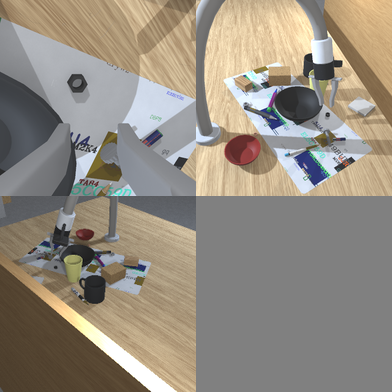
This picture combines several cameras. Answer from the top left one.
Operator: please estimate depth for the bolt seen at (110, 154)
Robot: Roughly 21.1 cm.
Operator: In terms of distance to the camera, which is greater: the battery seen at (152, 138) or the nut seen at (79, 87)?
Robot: The battery.
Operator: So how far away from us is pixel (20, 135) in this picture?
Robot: Roughly 18.2 cm.
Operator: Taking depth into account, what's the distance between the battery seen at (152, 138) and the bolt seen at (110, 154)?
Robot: Roughly 6.0 cm.
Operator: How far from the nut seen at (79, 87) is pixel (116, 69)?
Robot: Roughly 4.3 cm.
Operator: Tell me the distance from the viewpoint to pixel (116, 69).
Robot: Roughly 19.4 cm.
